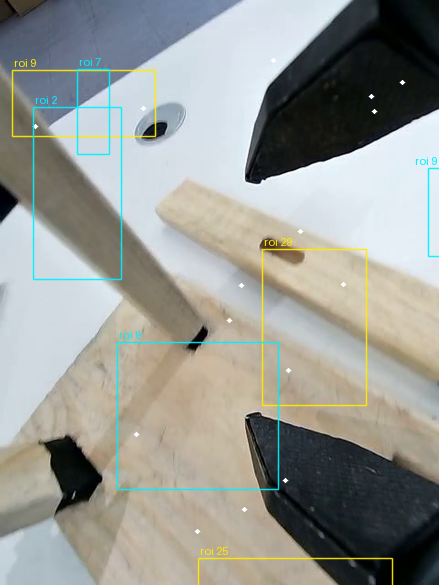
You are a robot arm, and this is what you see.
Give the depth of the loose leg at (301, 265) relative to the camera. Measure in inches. 6.2 inches
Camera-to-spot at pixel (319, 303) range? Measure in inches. 5.7 inches
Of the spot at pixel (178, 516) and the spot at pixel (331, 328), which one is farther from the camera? the spot at pixel (331, 328)
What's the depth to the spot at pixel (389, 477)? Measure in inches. 2.5 inches
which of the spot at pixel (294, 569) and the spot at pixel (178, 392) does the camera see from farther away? the spot at pixel (178, 392)
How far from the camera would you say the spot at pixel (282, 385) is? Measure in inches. 5.2 inches
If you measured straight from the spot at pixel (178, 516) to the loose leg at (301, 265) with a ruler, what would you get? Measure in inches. 5.3 inches
